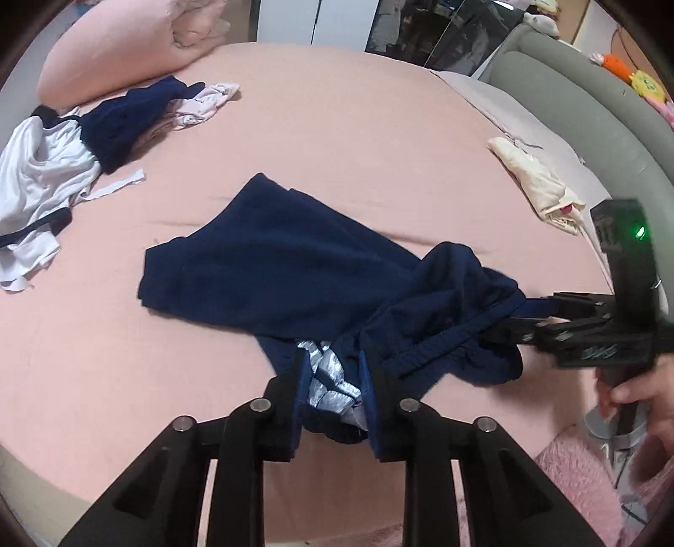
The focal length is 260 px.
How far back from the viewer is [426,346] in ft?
0.49

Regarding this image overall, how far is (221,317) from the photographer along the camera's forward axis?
15.5 centimetres

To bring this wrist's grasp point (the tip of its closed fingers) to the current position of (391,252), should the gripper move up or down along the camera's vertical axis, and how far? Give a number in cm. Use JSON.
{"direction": "up", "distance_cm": 6.0}

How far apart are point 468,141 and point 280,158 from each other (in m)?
0.38

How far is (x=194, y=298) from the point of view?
0.506ft

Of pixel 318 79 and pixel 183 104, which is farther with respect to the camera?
pixel 318 79

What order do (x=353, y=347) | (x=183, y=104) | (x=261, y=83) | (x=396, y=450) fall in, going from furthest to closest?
(x=261, y=83) > (x=183, y=104) > (x=353, y=347) > (x=396, y=450)

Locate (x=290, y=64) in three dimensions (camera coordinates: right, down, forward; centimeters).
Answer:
(-11.4, -59.2, 50.3)

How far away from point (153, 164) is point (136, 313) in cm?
19.8

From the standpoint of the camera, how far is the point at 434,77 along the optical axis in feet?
2.46

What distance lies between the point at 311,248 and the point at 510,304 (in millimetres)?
158

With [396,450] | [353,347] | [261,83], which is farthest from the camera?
[261,83]

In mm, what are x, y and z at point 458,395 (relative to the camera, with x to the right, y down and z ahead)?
(92, 80, 160)

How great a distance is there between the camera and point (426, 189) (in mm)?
273

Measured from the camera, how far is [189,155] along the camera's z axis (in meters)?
0.25

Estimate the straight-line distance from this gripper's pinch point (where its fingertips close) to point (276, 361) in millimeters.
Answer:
40

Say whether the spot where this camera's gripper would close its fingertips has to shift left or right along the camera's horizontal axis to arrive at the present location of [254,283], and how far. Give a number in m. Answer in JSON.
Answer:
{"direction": "left", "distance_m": 0.049}

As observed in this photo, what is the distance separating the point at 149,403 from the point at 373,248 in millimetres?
194

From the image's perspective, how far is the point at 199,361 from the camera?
14.4 cm

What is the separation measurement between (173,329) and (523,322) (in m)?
0.25

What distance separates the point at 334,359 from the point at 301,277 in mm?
55

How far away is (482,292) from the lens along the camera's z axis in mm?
161

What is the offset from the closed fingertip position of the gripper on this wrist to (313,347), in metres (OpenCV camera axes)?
(-0.011, 0.003, 0.020)

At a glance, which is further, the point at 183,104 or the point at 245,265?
the point at 183,104

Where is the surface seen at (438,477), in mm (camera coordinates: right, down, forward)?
(25, 45, 44)

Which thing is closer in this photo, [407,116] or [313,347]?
[313,347]

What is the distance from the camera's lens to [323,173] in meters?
0.26
